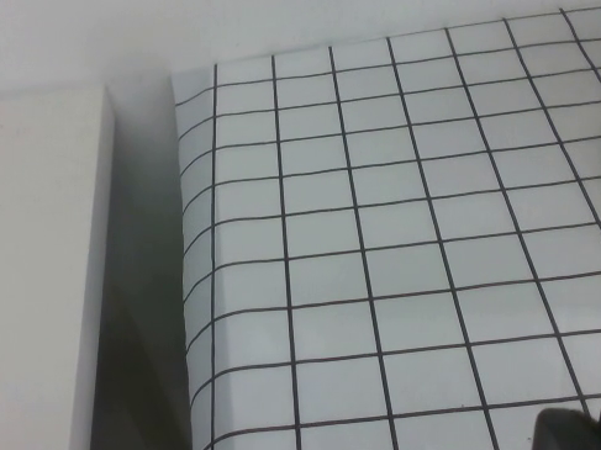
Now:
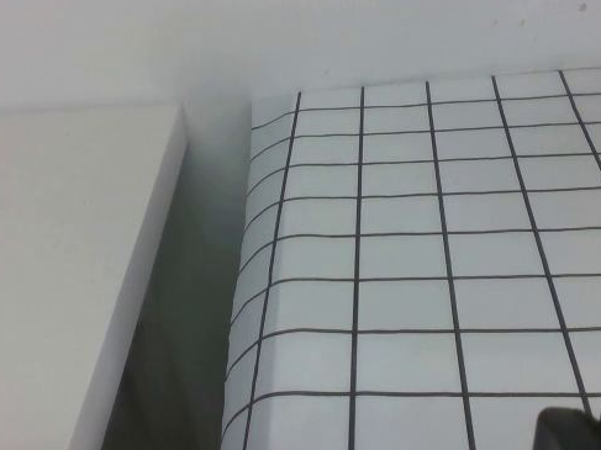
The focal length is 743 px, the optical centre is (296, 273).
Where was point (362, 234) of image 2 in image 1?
[286, 214]
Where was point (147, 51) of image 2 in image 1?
[67, 39]
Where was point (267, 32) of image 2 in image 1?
[179, 14]
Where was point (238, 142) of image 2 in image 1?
[163, 113]
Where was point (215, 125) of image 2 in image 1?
[139, 99]
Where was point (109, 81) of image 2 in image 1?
[33, 69]
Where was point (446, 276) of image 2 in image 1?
[359, 249]
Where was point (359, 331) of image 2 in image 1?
[293, 306]
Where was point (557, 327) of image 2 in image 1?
[447, 287]
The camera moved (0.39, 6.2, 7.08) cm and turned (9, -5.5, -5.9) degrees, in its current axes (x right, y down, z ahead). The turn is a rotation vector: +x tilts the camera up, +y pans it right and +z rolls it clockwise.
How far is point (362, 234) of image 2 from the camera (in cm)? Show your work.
Same point in image 1: (286, 214)
Lens distortion: small
With the camera's turn undone = (286, 214) rotated by (-9, 5.5, 5.9) degrees = (358, 334)
Disparity in y = 334 - 234 = 100 px
Pixels from centre = 334 - 273 = 61 px
Depth = (focal length × move down - pixels from centre × move ahead) / disparity = (743 × 6.2 - 61 × 7.08) / 100 = (4606.6 - 431.88) / 100 = 4174.72 / 100 = 41.7 cm
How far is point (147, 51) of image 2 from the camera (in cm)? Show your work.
Same point in image 1: (67, 39)
Lens distortion: small
With the camera's turn undone = (67, 39) rotated by (-9, 5.5, 5.9) degrees = (168, 149)
Disparity in y = 149 - 51 = 98 px
Pixels from centre = 149 - 273 = -124 px
Depth = (focal length × move down - pixels from centre × move ahead) / disparity = (743 × 6.2 - (-124) × 7.08) / 98 = (4606.6 - (-877.92)) / 98 = 5484.52 / 98 = 56.0 cm
